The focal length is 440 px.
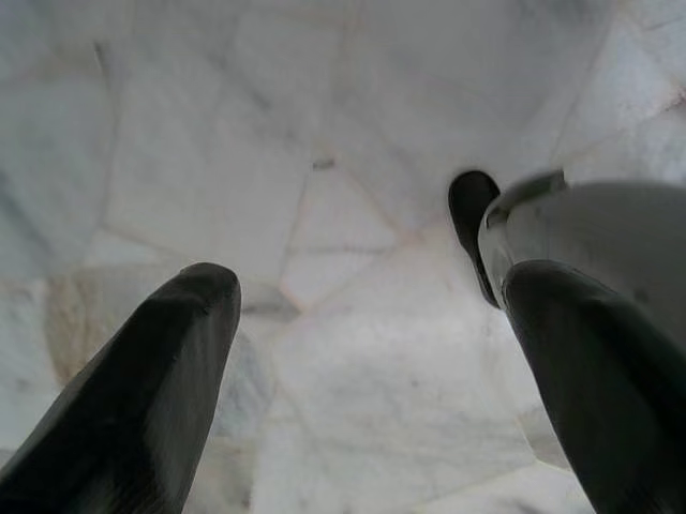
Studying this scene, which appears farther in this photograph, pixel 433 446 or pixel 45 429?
pixel 433 446

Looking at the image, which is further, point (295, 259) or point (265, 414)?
point (265, 414)

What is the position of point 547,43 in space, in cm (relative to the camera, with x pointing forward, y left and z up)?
(54.1, -25.2, 27.0)

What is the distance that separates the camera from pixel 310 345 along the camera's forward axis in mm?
682

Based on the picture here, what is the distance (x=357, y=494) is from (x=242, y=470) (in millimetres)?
204

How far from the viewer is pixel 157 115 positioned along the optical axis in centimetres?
64.2

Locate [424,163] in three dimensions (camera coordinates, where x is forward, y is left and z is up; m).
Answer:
(0.593, -0.107, 0.129)

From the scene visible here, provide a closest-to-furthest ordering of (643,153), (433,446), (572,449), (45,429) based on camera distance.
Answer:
(45,429), (572,449), (643,153), (433,446)

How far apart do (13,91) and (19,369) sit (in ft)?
1.640

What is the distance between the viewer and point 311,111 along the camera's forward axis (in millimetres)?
604

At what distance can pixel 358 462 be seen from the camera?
2.352ft

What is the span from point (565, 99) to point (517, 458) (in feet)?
1.732

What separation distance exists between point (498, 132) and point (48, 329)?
817mm

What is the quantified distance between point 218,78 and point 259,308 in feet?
1.133

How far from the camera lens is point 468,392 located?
0.658m

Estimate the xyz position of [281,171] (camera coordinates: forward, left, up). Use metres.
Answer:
(0.628, 0.094, 0.124)

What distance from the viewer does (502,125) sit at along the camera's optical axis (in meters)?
0.568

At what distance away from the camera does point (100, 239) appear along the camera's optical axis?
2.317 ft

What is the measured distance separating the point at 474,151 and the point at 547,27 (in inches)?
6.77

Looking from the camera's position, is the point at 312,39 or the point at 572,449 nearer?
the point at 572,449

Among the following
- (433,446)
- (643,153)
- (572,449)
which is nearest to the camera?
(572,449)

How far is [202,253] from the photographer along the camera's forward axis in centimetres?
67.5

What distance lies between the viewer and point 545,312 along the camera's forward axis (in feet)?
0.277
